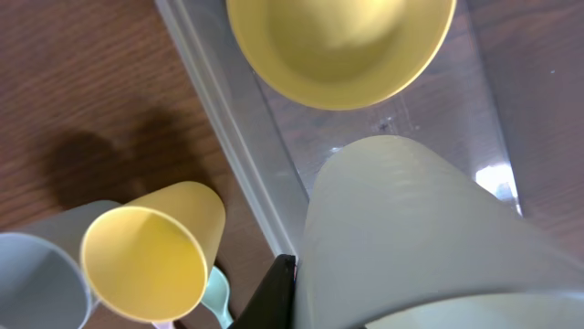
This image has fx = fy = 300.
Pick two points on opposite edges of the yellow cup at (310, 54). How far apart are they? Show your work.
Actual size ≈ 10.2 cm
Edge pixels: (245, 54), (433, 54)
Apparent size = 433 − 245 = 188 px
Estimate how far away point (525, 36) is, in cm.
21.3
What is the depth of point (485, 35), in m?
0.21
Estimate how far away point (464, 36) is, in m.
0.21
